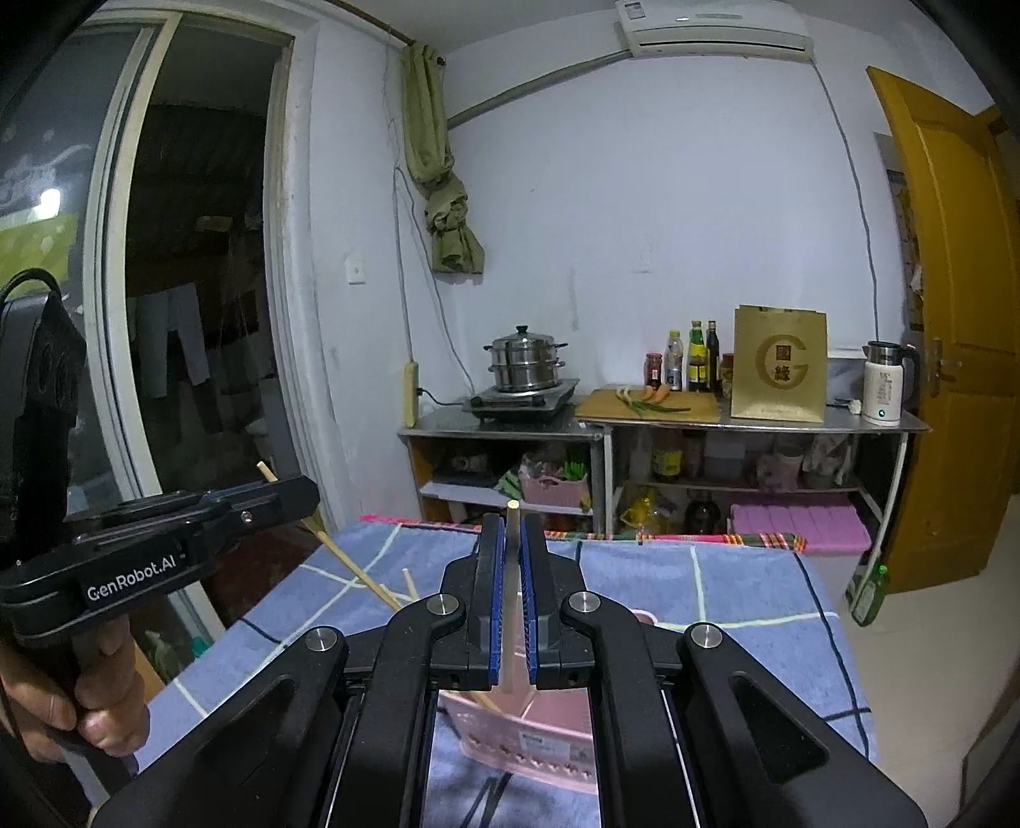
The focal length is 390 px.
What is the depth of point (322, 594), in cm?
49.8
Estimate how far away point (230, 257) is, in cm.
227.4
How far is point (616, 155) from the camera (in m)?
1.251
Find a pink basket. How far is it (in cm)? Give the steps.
Position in the image: (547, 490)
Opposite edges: (522, 492), (589, 490)
Size in pixels = sqrt((589 - 522)**2 + (492 - 490)**2) = 67 px
Real size ~ 22.7 cm
Depth = focal length * real size / size in pixels = 390 * 22.7 / 67 = 132.1 cm
